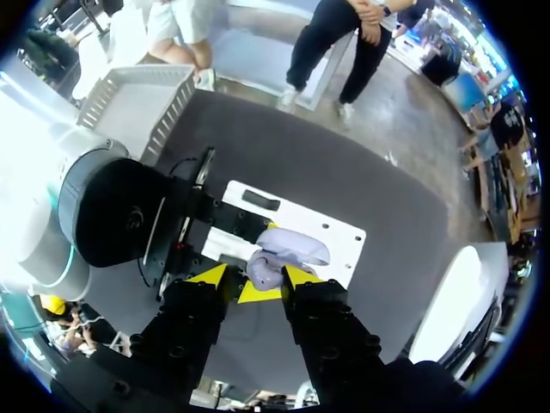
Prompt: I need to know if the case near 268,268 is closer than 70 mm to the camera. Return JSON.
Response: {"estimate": false}

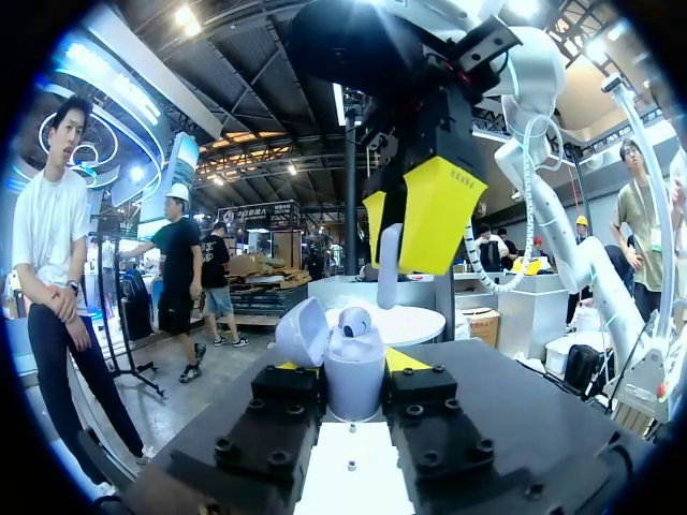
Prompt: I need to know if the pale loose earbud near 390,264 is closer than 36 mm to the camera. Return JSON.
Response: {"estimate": false}

